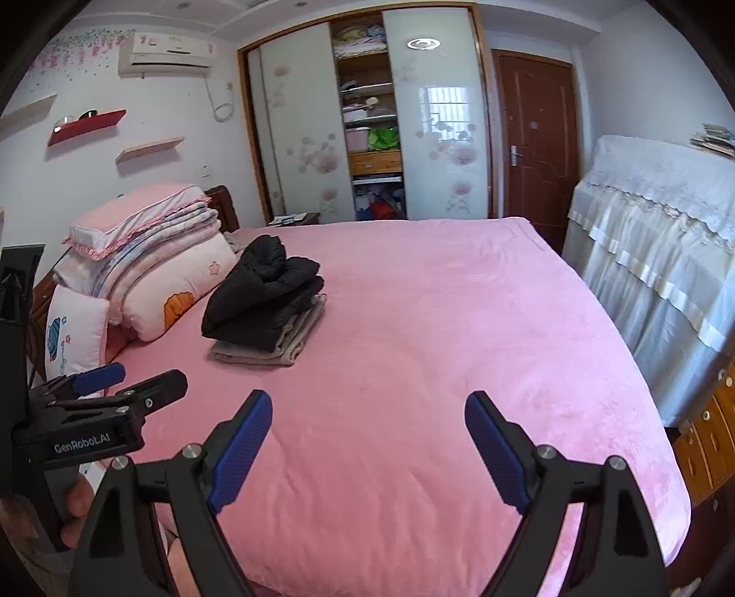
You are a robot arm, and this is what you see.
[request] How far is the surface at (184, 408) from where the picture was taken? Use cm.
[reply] About 46.8 cm from the camera.
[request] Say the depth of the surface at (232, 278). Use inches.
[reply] Close to 22.4 in.
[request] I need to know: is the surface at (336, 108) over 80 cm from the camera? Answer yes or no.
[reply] Yes.
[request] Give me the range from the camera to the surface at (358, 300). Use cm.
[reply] Around 74.5 cm.
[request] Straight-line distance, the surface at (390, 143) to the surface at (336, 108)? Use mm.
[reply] About 532 mm.
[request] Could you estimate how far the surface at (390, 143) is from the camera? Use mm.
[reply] The depth is 1961 mm.
